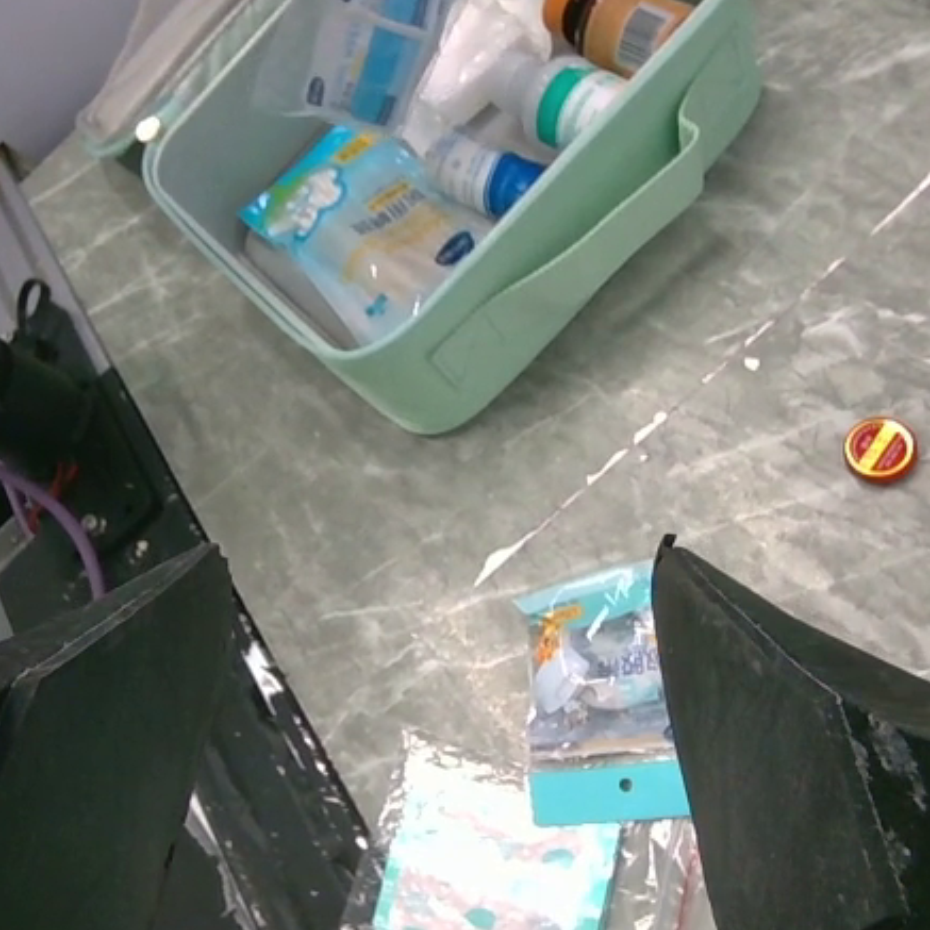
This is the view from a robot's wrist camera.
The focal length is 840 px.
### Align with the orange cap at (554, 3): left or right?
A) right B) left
A

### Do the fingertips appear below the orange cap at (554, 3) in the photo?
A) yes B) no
A

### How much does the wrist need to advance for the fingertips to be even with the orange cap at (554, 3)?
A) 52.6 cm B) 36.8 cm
B

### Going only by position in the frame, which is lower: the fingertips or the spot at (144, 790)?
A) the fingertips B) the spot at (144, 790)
B

